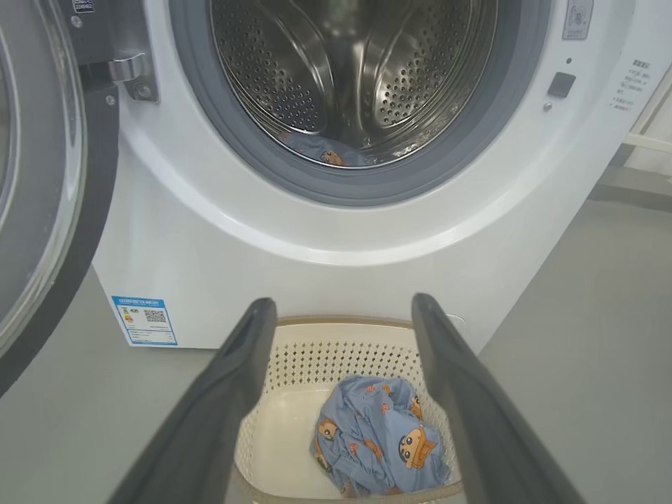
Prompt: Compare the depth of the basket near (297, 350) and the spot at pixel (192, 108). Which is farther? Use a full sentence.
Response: Out of the basket near (297, 350) and the spot at pixel (192, 108), the one further from the camera is the basket near (297, 350).

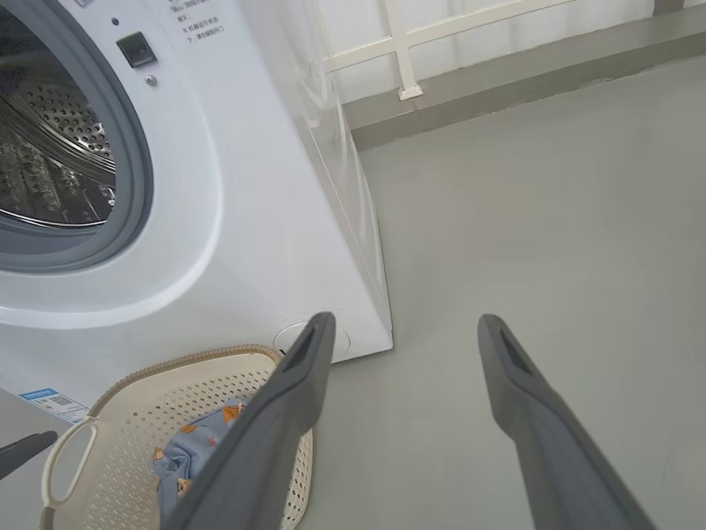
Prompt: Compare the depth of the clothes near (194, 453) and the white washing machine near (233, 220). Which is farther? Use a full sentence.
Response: Out of the clothes near (194, 453) and the white washing machine near (233, 220), the one further from the camera is the clothes.

